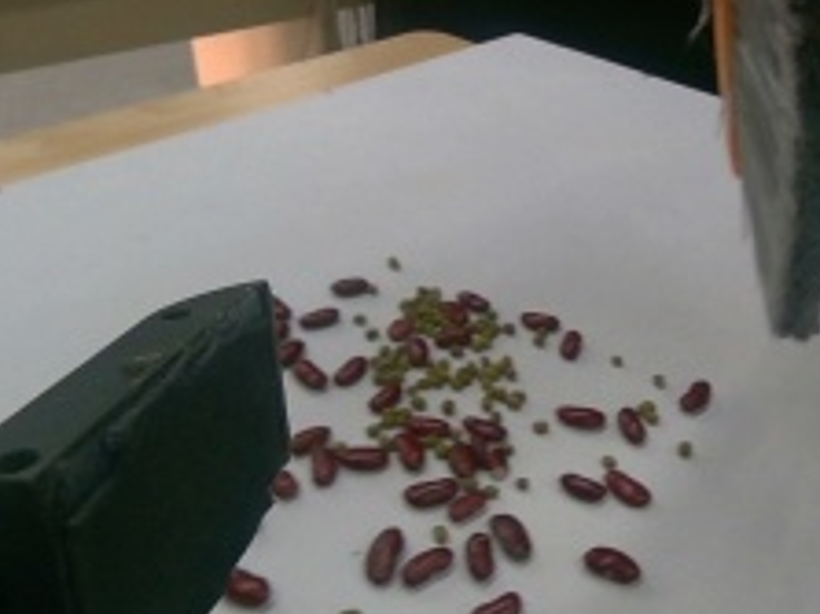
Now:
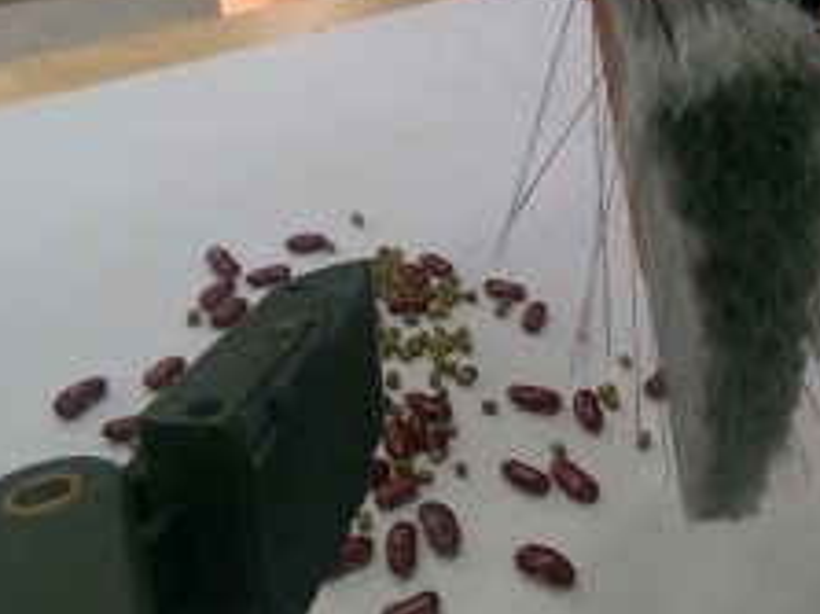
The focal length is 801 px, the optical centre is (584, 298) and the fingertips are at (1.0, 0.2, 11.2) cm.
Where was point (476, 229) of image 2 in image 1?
[506, 267]
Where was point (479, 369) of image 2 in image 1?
[527, 394]
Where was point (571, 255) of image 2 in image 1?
[601, 287]
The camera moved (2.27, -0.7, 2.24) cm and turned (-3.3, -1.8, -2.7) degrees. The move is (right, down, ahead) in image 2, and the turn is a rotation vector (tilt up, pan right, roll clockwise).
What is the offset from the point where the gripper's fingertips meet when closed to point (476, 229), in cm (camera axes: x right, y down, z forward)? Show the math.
Same point in image 1: (506, 267)
Lens distortion: small
With the camera's turn undone = (506, 267) rotated by (3.3, 1.8, 2.7) degrees = (534, 218)
Parallax in x = 534 − 476 = 58 px
Pixels from centre = 534 − 584 = -50 px
Depth = (focal length × move right − pixels from centre × move ahead) ÷ parallax = (801 × 2.27 − (-50) × 2.24) ÷ 58 = (1818.27 − (-112)) ÷ 58 = 1930.27 ÷ 58 = 33.3 cm
Right of the camera = (x − centre x) × depth ÷ focal length = (476 − 584) × 33.3 ÷ 801 = -4.5 cm
Down from the camera = (y − centre y) × depth ÷ focal length = (229 − 298) × 33.3 ÷ 801 = -2.9 cm
Offset = (right, down, depth) − fingertips = (-4.5, -2.9, 33.3) − (1.0, 0.2, 11.2) = (-5.5, -3.1, 22.1) cm
Between the fingers? no
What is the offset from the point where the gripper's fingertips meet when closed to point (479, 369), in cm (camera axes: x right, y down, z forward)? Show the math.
Same point in image 1: (527, 394)
Lens distortion: small
With the camera's turn undone = (527, 394) rotated by (3.3, 1.8, 2.7) degrees = (549, 345)
Parallax in x = 549 − 479 = 70 px
Pixels from centre = 549 − 584 = -35 px
Depth = (focal length × move right − pixels from centre × move ahead) ÷ parallax = (801 × 2.27 − (-35) × 2.24) ÷ 70 = (1818.27 − (-78.4)) ÷ 70 = 1896.67 ÷ 70 = 27.1 cm
Right of the camera = (x − centre x) × depth ÷ focal length = (479 − 584) × 27.1 ÷ 801 = -3.6 cm
Down from the camera = (y − centre y) × depth ÷ focal length = (369 − 298) × 27.1 ÷ 801 = 2.4 cm
Offset = (right, down, depth) − fingertips = (-3.6, 2.4, 27.1) − (1.0, 0.2, 11.2) = (-4.6, 2.2, 15.9) cm
Between the fingers? no
